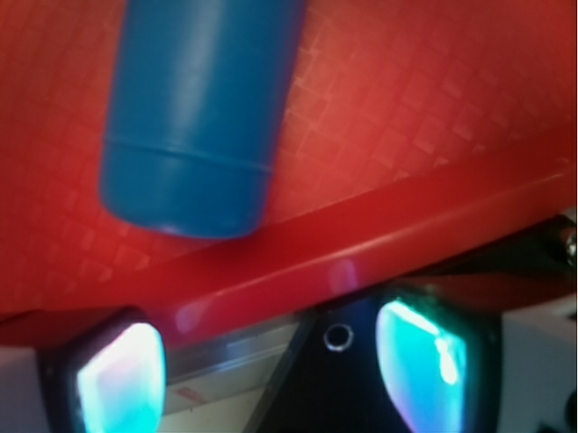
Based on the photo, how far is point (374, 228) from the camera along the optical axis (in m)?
0.066

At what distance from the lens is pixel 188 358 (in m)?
0.075

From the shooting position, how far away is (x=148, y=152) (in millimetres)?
44

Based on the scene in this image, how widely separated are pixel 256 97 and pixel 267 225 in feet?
0.122

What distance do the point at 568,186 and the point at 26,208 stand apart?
0.137 m

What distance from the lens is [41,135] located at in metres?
0.073

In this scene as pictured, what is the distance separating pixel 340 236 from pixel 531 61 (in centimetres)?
7.4

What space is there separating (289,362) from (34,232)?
0.076m

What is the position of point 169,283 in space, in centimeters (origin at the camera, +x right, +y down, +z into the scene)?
(-2.5, 1.5, 7.1)

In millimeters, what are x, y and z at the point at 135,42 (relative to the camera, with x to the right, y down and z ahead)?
(-22, -28, 44)

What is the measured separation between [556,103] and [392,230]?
0.220 ft

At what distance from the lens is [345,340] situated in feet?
0.215

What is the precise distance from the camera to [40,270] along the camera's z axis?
0.079m

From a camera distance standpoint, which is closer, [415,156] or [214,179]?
[214,179]

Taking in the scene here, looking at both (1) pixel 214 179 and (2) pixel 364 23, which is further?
(2) pixel 364 23

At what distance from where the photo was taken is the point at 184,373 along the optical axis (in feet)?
0.247

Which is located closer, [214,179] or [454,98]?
[214,179]

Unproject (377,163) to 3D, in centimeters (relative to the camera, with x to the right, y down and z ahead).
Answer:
(2.7, -1.5, 7.7)

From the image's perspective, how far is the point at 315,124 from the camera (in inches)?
2.94

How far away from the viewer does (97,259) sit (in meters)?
0.079
